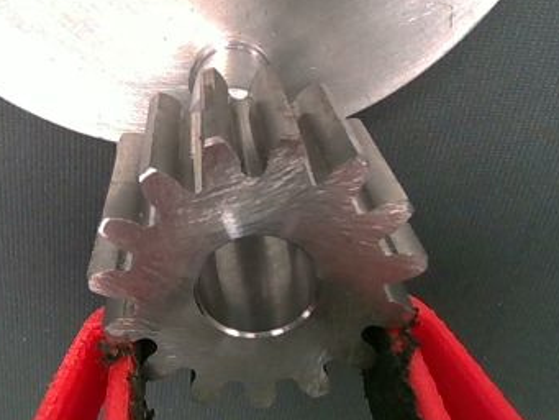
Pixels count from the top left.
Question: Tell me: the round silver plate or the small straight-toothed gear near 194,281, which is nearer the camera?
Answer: The small straight-toothed gear

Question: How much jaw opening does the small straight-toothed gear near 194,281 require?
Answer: 1.6 in

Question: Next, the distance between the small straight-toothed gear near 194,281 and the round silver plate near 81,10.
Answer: 2.5 in

